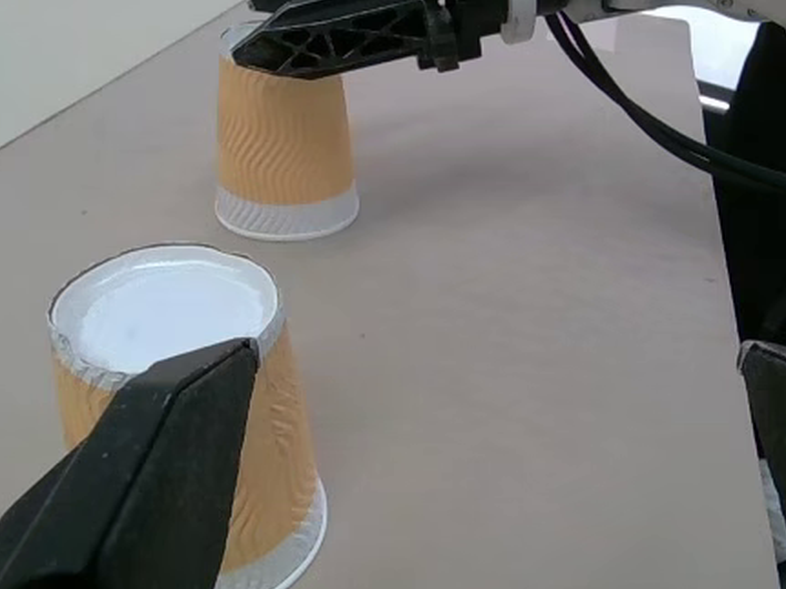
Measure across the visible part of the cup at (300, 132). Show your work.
Real size ~ 6.0 cm
Opposite edges: (217, 132), (349, 132)
Apparent size = 349 - 217 = 132 px
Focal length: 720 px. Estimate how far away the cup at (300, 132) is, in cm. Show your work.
Distance = focal length * real size / apparent size = 720 * 6.0 / 132 = 32.7 cm
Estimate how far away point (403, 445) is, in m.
0.252
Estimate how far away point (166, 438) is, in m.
0.070
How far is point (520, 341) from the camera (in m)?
0.301
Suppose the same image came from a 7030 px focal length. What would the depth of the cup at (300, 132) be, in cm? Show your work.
Distance = focal length * real size / apparent size = 7030 * 6.0 / 132 = 319.5 cm
